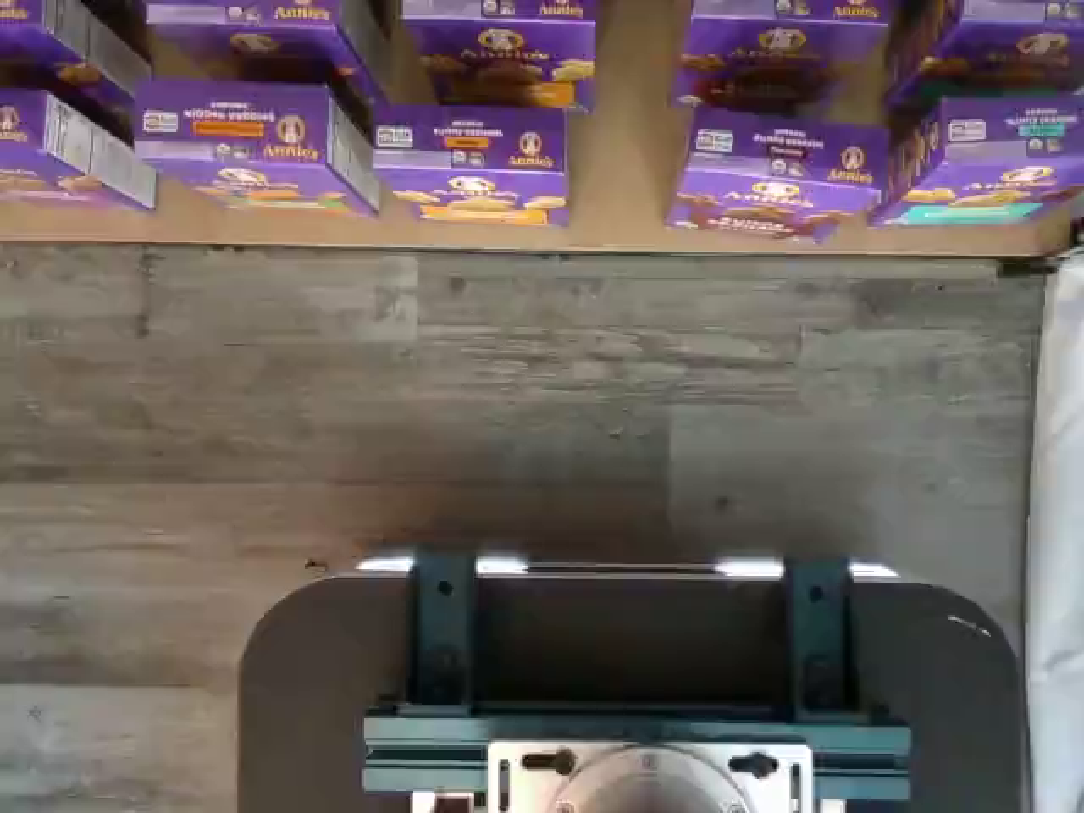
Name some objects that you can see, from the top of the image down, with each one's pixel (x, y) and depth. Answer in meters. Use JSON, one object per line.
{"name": "purple snack box", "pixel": [952, 46], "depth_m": 0.753}
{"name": "purple snack box", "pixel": [519, 53], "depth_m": 0.784}
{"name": "purple snack box", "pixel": [742, 55], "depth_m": 0.780}
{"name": "purple snack box", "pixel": [237, 144], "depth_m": 0.731}
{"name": "purple snack box", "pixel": [49, 153], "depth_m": 0.755}
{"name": "purple snack box", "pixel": [1003, 160], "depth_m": 0.722}
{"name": "purple snack box", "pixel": [483, 165], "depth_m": 0.728}
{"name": "purple snack box", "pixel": [747, 173], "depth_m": 0.724}

